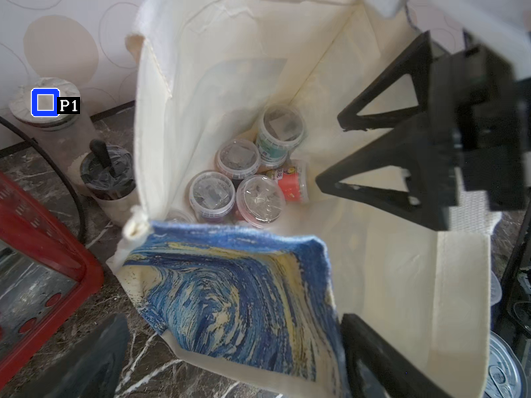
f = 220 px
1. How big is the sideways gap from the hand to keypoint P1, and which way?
20.8 centimeters left
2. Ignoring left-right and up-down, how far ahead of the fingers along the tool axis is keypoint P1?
20.0 centimeters
